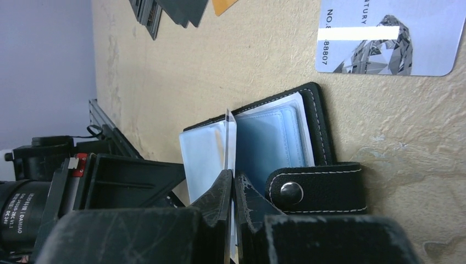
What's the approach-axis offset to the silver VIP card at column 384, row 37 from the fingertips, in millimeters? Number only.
11
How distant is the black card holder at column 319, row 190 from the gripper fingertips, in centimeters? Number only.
5.7
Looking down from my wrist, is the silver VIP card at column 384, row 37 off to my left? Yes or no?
No.
